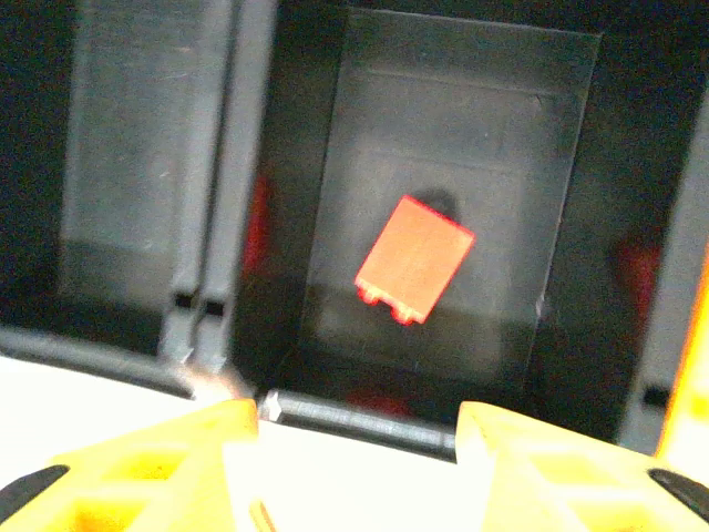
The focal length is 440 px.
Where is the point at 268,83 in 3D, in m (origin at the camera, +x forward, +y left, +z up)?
(0.110, 0.021, 0.046)

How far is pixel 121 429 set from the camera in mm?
214

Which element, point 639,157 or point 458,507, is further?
point 458,507

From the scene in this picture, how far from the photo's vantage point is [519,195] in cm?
17.3

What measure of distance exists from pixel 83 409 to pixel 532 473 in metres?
0.225

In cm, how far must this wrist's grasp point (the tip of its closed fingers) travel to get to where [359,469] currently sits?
11.9

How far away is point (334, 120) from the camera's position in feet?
0.590

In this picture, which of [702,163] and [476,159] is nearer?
[702,163]

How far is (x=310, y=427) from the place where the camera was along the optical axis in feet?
0.492

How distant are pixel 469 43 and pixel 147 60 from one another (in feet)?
0.450

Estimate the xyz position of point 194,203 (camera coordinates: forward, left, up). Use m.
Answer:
(0.113, 0.041, 0.016)

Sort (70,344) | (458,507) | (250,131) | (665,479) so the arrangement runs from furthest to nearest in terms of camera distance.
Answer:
(458,507) > (70,344) > (250,131) > (665,479)

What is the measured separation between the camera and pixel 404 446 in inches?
5.73

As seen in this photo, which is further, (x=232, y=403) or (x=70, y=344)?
(x=70, y=344)

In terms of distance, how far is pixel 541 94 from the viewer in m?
0.168

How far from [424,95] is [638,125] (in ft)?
0.256

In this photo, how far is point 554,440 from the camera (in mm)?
73

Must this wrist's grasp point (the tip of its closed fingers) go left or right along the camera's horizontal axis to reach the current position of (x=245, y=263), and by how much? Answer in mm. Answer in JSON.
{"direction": "left", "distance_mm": 30}

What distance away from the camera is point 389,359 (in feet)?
0.613

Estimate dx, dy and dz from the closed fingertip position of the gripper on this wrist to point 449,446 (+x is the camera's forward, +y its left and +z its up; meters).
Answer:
(0.049, -0.031, -0.026)

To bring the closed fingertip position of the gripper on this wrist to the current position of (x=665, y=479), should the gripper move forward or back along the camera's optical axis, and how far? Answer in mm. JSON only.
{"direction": "back", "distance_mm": 32}

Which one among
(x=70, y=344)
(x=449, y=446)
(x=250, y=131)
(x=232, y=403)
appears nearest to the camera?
(x=232, y=403)

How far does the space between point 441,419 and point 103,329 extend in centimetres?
14.1

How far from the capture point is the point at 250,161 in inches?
4.34

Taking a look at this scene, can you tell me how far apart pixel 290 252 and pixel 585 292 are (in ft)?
0.327

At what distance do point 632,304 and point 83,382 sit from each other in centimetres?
23.5

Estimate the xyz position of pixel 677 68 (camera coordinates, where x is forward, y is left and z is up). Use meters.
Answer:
(0.112, -0.084, 0.051)
